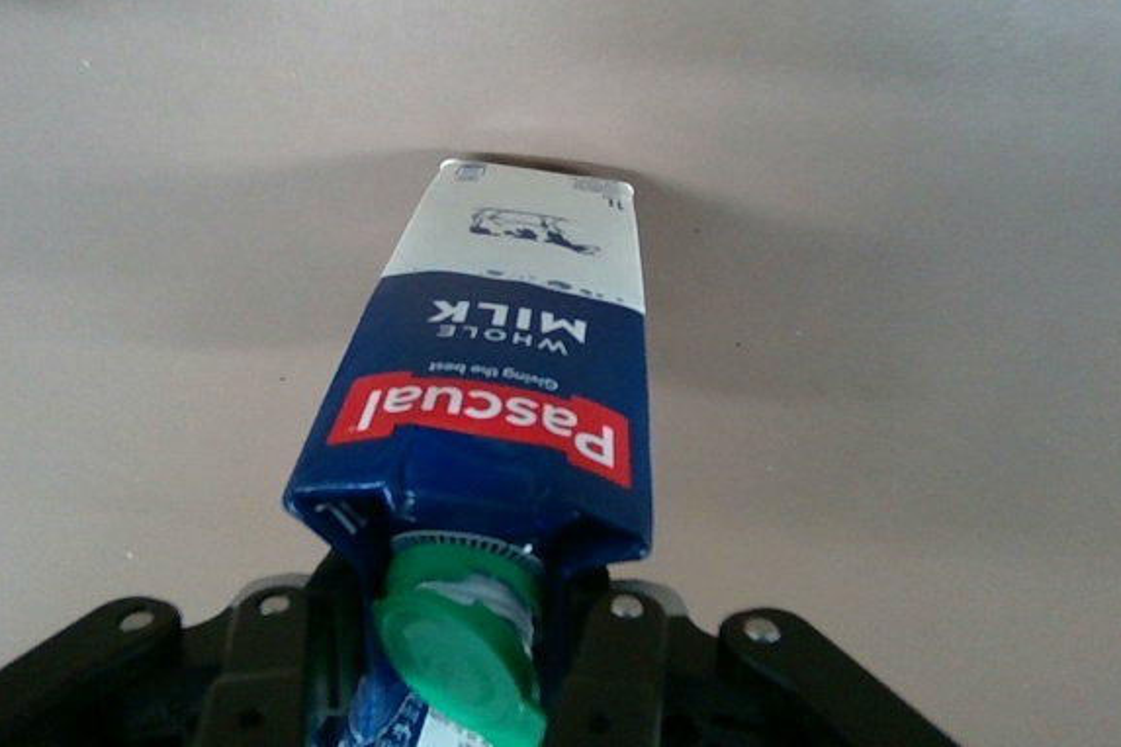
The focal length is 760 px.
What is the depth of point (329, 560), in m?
0.134
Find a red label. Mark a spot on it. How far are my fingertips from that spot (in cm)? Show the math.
Where the fingertips would meet: pixel (473, 572), depth ≈ 16.4 cm
Red label: pixel (582, 429), depth ≈ 14.1 cm
Ahead = object depth − fingertip depth = 14.1 − 16.4 = -2.3 cm
Right of the fingertips ≈ 2.2 cm
Down from the fingertips ≈ -3.6 cm
Distance = √(ahead² + right² + down²) = √((-2.3)² + 2.2² + (-3.6)²) = 4.8 cm
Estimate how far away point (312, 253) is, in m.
0.337
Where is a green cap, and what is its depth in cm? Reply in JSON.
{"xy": [460, 654], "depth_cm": 11.9}
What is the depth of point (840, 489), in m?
0.366
